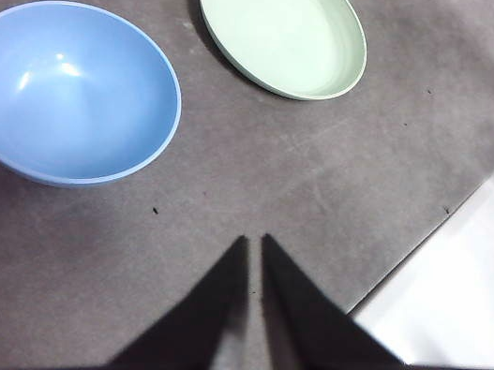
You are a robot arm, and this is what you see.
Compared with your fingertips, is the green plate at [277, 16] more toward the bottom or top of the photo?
The green plate at [277, 16] is closer to the top edge than the fingertips.
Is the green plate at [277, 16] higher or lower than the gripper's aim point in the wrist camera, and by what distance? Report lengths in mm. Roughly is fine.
Estimate: 40 millimetres up.
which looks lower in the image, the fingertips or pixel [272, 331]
Pixel [272, 331] is lower in the image.
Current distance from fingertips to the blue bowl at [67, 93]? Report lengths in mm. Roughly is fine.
Around 254 millimetres to the blue bowl.
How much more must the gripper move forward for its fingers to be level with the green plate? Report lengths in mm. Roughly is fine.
That'd be 384 millimetres.
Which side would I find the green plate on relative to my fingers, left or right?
The green plate? right.
